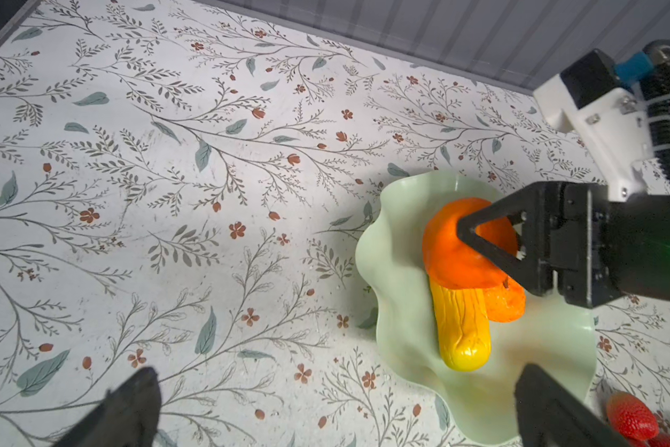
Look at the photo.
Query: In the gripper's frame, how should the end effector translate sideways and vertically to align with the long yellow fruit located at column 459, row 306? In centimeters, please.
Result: 11.6 centimetres to the right and 15.8 centimetres down
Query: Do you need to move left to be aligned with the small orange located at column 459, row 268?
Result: no
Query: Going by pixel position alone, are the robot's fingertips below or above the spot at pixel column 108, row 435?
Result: above
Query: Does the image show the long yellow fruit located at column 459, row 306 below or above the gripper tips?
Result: above
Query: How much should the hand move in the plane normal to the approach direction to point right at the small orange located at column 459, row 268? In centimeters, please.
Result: 10.3 centimetres to the right and 10.4 centimetres down
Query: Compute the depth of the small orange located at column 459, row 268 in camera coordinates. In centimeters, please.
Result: about 29.4 centimetres
